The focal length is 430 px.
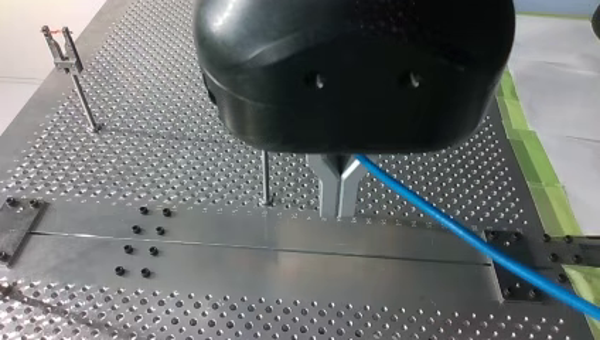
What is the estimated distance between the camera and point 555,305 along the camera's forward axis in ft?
1.64

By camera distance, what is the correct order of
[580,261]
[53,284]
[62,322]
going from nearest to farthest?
[62,322] < [53,284] < [580,261]

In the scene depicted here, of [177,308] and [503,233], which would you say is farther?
[503,233]

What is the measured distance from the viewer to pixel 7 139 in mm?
649

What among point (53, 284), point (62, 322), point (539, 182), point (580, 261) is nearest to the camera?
point (62, 322)

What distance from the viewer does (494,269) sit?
525 millimetres

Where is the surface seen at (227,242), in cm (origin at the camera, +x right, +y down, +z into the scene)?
(-9.6, 8.0, 54.1)

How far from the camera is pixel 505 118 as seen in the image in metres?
0.73

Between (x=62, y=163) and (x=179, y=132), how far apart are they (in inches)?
6.61

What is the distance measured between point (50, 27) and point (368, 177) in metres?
1.60

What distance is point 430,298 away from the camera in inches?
19.73

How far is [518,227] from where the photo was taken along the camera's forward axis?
1.892ft

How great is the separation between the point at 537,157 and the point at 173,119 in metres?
0.58

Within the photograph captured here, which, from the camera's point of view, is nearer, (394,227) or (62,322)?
(62,322)

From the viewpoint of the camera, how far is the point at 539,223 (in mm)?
583

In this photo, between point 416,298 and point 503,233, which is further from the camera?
point 503,233

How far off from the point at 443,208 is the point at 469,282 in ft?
0.37

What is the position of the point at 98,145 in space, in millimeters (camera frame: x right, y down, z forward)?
(-309, -52, 650)

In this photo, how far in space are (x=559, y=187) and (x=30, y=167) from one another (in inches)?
29.97

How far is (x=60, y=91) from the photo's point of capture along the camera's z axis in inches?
28.89

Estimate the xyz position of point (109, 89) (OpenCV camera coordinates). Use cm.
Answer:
(-33.3, -15.4, 74.2)

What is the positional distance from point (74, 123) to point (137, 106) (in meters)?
0.10

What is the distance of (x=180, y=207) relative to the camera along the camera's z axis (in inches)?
22.72
